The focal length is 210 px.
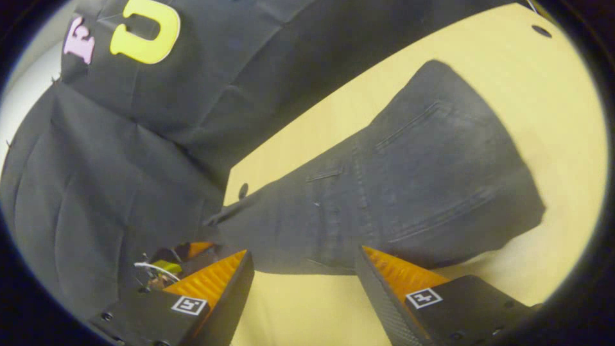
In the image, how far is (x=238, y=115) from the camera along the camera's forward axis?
0.75 metres

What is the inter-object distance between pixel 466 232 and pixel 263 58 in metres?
0.66

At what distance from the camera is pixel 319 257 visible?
249 millimetres

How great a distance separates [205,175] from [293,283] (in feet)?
3.55

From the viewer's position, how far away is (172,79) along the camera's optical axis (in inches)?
24.69

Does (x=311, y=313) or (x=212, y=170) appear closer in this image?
(x=311, y=313)

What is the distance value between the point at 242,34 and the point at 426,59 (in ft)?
1.66

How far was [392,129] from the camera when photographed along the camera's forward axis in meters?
0.21

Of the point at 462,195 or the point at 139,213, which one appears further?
the point at 139,213

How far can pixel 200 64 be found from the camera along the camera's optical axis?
0.57 m

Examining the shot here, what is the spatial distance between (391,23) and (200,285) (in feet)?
2.06

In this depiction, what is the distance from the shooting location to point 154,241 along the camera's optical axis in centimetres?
86.4

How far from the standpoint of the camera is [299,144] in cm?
45.5

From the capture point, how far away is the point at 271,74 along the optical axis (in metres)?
0.57

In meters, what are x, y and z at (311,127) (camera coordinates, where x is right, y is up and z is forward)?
(0.008, 0.116, 0.453)

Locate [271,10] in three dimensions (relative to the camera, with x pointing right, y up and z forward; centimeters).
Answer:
(-9.2, 49.3, 37.8)

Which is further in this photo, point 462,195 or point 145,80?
point 145,80
